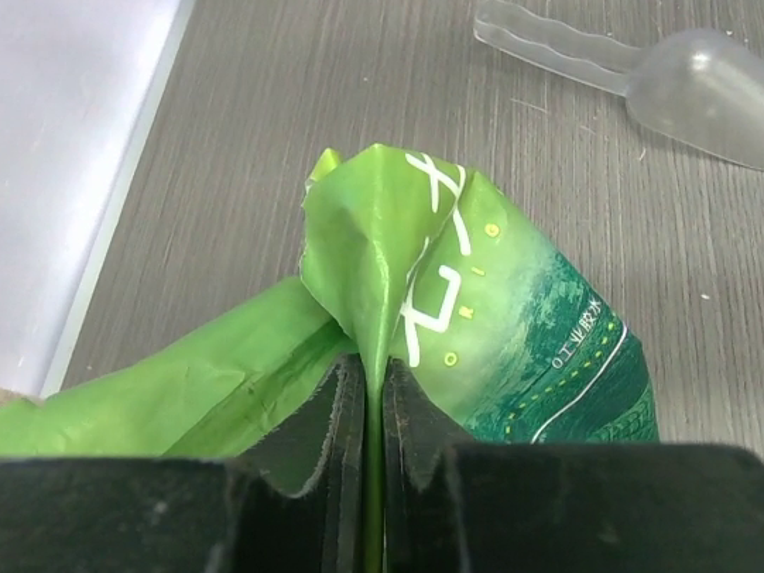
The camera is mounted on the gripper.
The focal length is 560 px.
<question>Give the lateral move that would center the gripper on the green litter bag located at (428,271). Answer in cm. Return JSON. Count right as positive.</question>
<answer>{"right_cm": 1.6}</answer>
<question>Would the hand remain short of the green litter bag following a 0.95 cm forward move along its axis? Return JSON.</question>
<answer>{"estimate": true}</answer>
